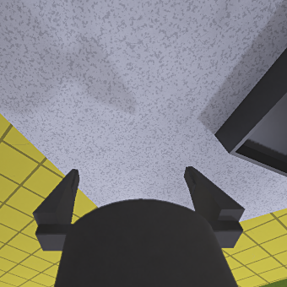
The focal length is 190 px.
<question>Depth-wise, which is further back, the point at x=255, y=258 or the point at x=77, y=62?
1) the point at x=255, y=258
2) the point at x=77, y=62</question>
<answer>1</answer>
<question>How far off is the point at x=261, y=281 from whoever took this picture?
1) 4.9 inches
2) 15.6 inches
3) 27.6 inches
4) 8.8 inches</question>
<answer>2</answer>
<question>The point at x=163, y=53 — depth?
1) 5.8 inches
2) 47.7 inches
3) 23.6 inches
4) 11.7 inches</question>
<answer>1</answer>
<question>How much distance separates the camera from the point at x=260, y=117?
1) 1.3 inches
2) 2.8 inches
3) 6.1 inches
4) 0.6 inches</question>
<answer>3</answer>
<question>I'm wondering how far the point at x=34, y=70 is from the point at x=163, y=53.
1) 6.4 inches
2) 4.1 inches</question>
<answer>2</answer>
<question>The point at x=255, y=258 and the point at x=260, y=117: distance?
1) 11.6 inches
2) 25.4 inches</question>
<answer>1</answer>
